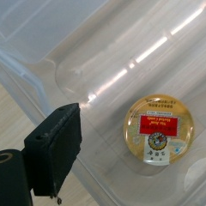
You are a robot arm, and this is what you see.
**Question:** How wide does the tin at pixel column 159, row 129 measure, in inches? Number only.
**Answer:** 2.7

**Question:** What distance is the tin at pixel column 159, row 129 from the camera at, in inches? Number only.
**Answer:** 7.2

